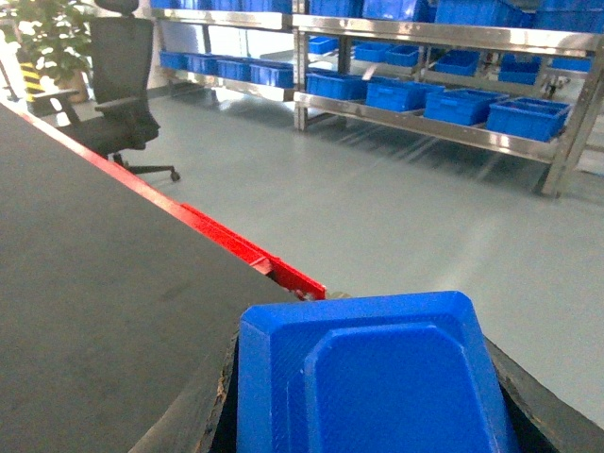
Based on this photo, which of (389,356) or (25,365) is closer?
(389,356)

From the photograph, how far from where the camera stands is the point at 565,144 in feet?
7.323

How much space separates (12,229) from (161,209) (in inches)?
9.00

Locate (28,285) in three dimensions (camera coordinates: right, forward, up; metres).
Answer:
(-0.369, 0.495, -0.063)

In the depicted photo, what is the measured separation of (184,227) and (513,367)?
59.0 cm

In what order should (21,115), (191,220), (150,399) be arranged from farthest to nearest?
(21,115) > (191,220) > (150,399)

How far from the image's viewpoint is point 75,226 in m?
0.617

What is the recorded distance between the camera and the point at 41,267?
0.527m

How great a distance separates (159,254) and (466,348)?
539mm

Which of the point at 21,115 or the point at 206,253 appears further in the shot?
the point at 21,115

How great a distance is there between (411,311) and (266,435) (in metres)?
0.033

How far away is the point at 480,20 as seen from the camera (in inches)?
84.78

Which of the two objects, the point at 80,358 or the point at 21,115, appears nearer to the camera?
the point at 80,358

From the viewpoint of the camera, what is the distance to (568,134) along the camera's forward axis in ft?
7.223

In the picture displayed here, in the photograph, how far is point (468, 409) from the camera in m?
0.067

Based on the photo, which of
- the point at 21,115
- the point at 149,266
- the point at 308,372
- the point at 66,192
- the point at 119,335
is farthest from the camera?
the point at 21,115

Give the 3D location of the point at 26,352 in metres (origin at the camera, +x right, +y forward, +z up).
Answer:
(-0.302, 0.402, -0.123)

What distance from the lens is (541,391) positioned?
0.229ft

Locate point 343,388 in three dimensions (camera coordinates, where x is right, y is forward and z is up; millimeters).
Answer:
(5, 64, -25)

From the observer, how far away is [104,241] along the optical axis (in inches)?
22.92

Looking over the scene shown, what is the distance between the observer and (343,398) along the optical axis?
64mm

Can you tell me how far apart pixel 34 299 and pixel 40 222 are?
0.708 feet
